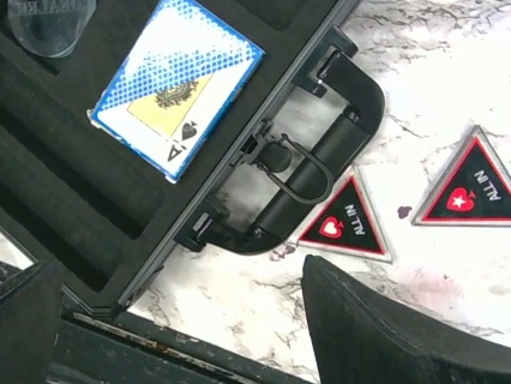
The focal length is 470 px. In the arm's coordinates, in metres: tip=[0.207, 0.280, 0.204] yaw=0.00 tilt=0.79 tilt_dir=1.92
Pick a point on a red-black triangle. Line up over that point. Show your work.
Red-black triangle: at (475, 192)
Going straight down, the gripper lands at: (277, 204)
Error right in the image ~ 0.117 m
Error up in the image ~ 0.008 m
Image right, in the arm's axes = (cos(yaw), sin(yaw)) = (cos(0.00), sin(0.00)) = (1.000, 0.000)
Image up, in the arm's axes = (-sin(yaw), cos(yaw)) = (0.000, 1.000)
Move = error right * image right + error up * image up = 0.117 * (1.000, 0.000) + 0.008 * (0.000, 1.000) = (0.117, 0.008) m
Goal = tip + move = (0.207, 0.280) + (0.117, 0.008) = (0.324, 0.288) m
Length of the move = sqrt(0.117**2 + 0.008**2) = 0.117 m
Lined up already (within 0.02 m)? 0.117 >= 0.02, so no
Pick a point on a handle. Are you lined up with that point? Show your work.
Handle: at (331, 156)
Going straight down, the gripper lands at: (277, 204)
Error right in the image ~ 0.033 m
Error up in the image ~ 0.030 m
Image right, in the arm's axes = (cos(yaw), sin(yaw)) = (cos(0.00), sin(0.00)) = (1.000, 0.000)
Image up, in the arm's axes = (-sin(yaw), cos(yaw)) = (0.000, 1.000)
Move = error right * image right + error up * image up = 0.033 * (1.000, 0.000) + 0.030 * (0.000, 1.000) = (0.033, 0.030) m
Goal = tip + move = (0.207, 0.280) + (0.033, 0.030) = (0.240, 0.310) m
Length of the move = sqrt(0.033**2 + 0.030**2) = 0.045 m
Lined up (within 0.02 m)? 0.045 >= 0.02, so no
